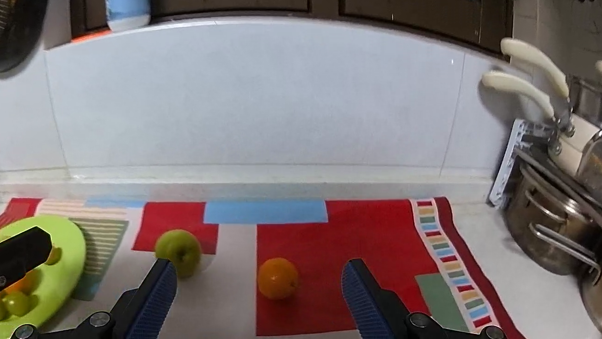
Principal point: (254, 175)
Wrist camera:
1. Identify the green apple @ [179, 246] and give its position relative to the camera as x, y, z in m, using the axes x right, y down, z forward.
(-0.079, 0.062, 0.270)
